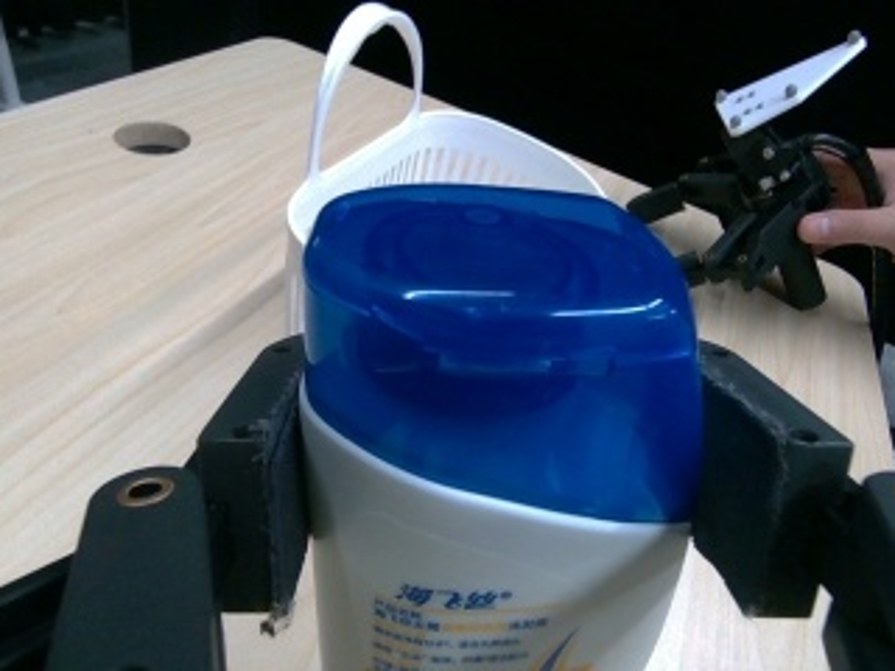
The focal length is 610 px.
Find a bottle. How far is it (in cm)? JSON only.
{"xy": [502, 395], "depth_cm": 6.8}
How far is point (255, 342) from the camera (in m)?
0.304
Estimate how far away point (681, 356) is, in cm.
7.3
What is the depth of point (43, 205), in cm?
34.2
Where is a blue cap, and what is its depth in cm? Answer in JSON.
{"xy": [502, 342], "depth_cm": 6.6}
